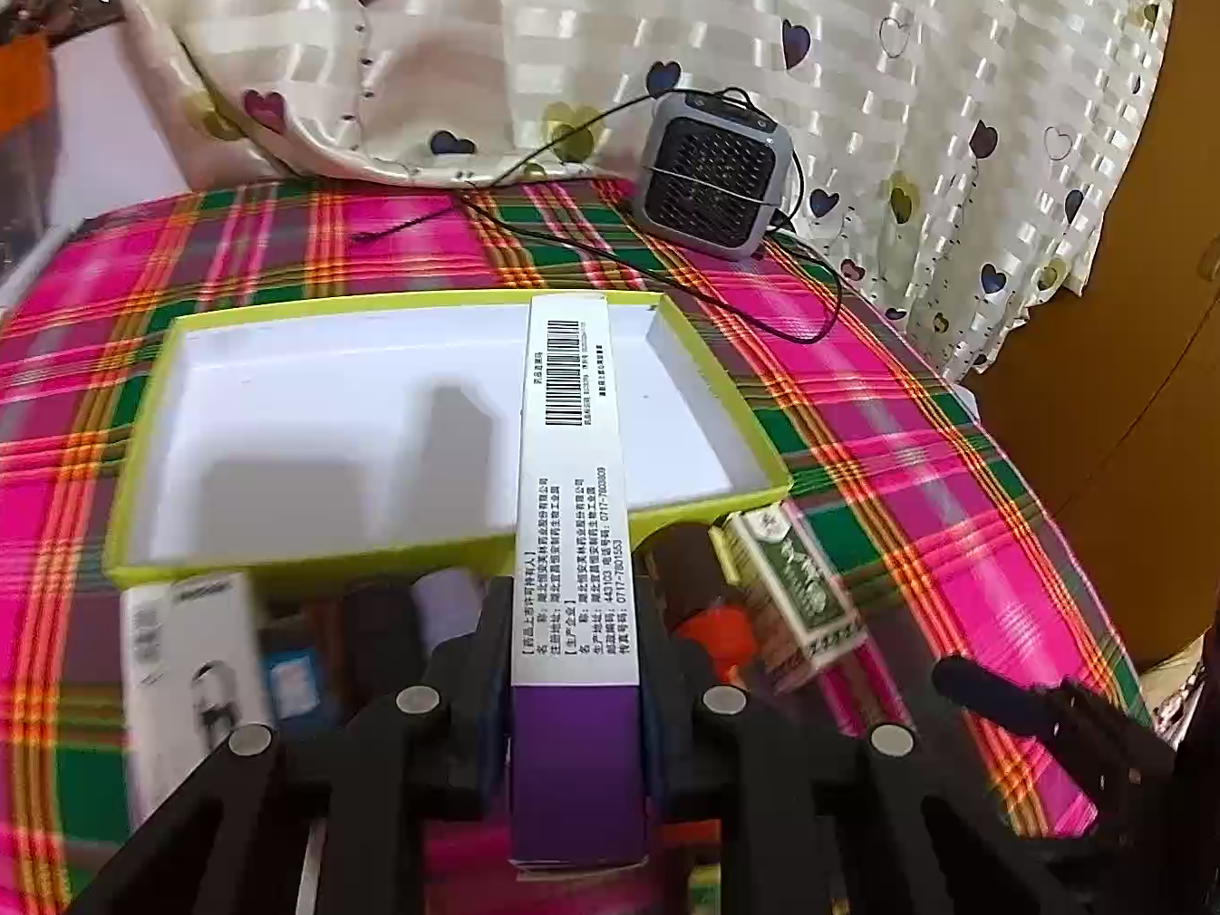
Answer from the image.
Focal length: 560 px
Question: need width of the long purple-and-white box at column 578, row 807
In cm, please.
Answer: 2.1 centimeters

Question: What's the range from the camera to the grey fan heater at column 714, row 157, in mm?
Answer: 394 millimeters

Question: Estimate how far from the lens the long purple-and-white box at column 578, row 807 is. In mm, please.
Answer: 74 millimeters

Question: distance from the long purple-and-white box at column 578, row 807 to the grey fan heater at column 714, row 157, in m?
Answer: 0.448 meters

